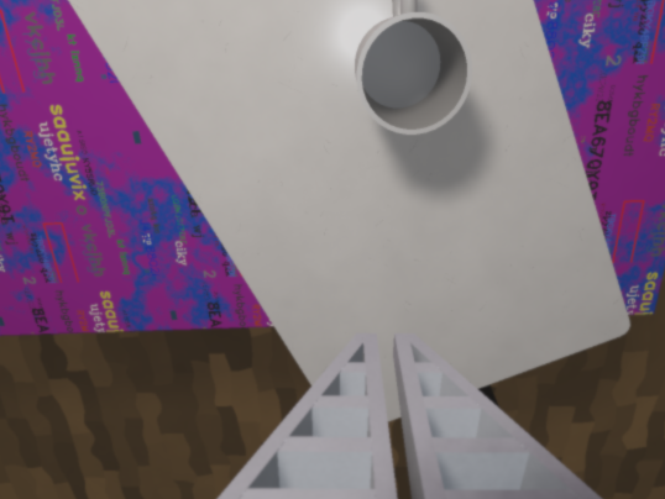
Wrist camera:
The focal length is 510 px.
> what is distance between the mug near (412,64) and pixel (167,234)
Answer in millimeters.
251
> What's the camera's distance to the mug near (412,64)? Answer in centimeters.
39
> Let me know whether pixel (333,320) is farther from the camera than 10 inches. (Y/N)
Y
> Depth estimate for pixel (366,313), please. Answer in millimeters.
481
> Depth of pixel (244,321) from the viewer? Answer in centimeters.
49
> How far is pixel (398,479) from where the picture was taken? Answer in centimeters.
141
